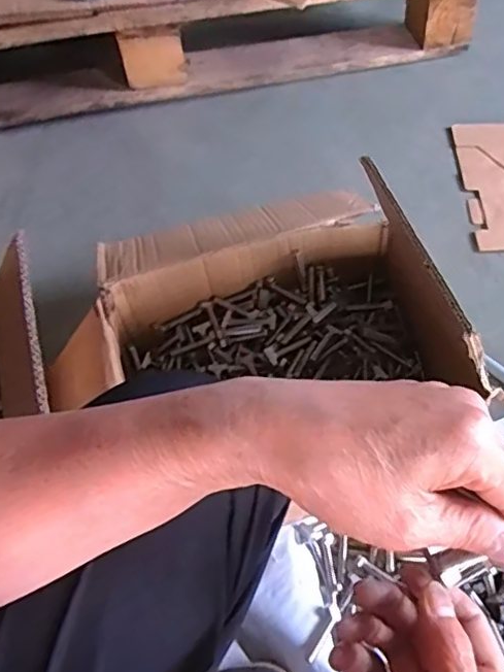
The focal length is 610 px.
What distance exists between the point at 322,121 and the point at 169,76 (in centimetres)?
26.1

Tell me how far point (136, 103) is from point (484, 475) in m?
0.965

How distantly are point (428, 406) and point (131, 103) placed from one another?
3.092 feet

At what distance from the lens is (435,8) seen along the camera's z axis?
3.204 ft

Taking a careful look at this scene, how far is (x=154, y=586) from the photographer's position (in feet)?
0.949

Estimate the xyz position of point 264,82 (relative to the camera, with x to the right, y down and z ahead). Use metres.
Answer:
(0.025, -0.438, 1.046)

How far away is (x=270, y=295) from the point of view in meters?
0.702

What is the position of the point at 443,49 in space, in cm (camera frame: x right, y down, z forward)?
(34.5, -51.3, 104.2)

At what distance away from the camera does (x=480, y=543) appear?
23.0cm

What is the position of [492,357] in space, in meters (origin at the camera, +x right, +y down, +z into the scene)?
(0.311, 0.027, 0.749)

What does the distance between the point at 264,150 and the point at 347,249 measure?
355mm

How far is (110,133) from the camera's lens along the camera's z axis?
1006 millimetres

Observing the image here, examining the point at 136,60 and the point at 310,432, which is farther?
the point at 136,60

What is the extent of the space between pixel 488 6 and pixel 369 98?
0.401 metres

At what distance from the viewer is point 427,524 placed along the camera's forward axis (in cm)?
21.8

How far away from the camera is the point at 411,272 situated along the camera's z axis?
655mm

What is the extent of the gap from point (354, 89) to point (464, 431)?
0.928 metres

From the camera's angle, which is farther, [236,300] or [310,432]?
[236,300]

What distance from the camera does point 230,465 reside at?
0.231m

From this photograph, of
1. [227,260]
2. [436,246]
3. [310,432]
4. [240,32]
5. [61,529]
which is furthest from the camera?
[240,32]

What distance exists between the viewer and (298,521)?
25.20 inches

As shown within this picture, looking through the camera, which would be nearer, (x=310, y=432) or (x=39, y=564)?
(x=310, y=432)

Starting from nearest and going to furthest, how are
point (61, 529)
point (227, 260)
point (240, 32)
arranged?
point (61, 529)
point (227, 260)
point (240, 32)
